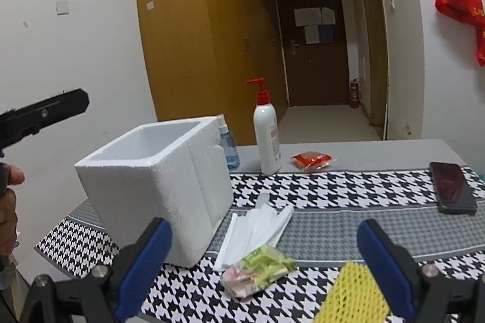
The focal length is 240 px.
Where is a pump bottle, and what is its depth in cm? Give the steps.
Position in the image: (267, 137)
Endpoints: (254, 128), (278, 124)
Span in pixels = √((278 - 254)² + (128 - 124)²) = 24 px
True span ≈ 5.1 cm
Depth = focal length · true span / span in pixels = 240 · 5.1 / 24 = 51.0 cm
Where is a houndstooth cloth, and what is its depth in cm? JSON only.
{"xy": [362, 184], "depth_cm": 42.8}
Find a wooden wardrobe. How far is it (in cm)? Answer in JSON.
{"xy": [200, 16], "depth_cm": 134.2}
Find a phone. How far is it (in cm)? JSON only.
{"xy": [451, 186], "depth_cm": 34.1}
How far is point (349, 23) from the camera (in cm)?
322.7
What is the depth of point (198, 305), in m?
0.238
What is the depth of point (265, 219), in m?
0.350
